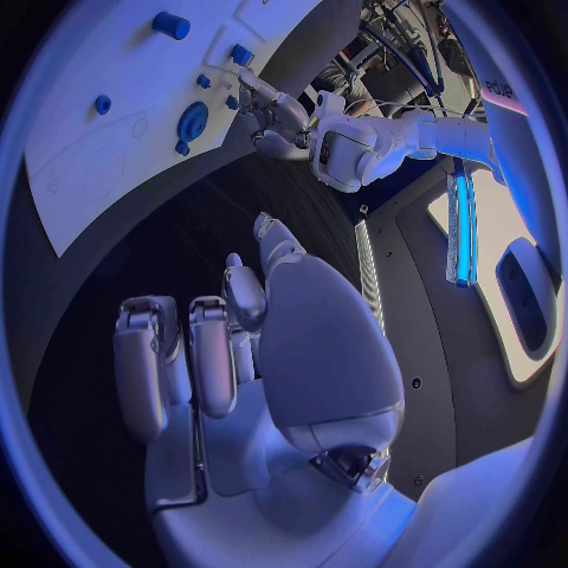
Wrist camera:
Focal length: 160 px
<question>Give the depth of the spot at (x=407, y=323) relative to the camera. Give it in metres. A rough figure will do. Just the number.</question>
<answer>1.2</answer>
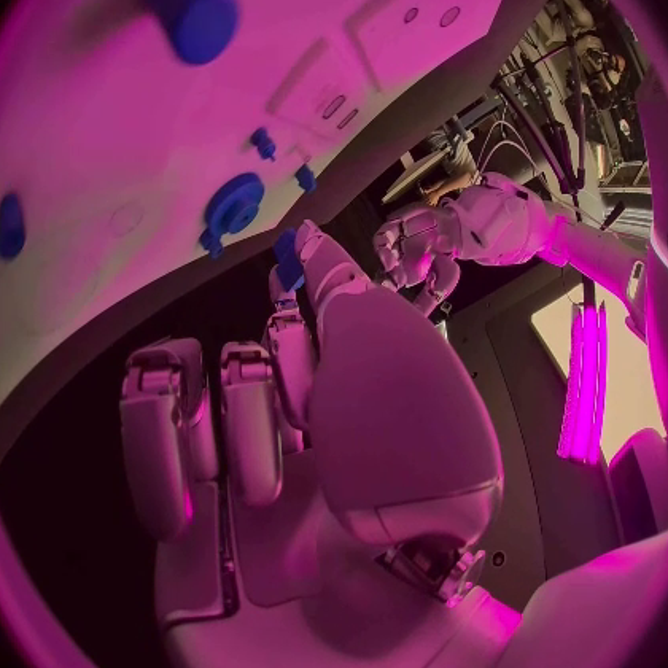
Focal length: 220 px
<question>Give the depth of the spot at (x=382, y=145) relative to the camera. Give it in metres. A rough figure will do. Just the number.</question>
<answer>0.3</answer>
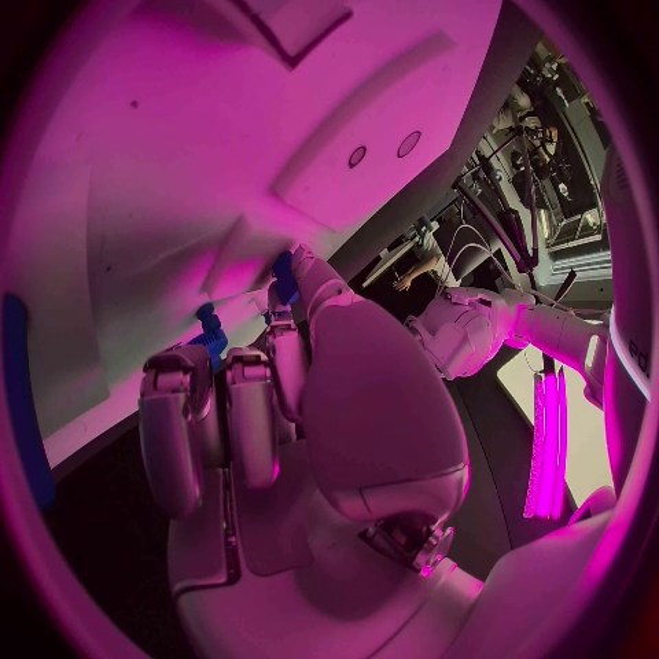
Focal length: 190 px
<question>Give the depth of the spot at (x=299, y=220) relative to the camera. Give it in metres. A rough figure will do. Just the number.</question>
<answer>0.1</answer>
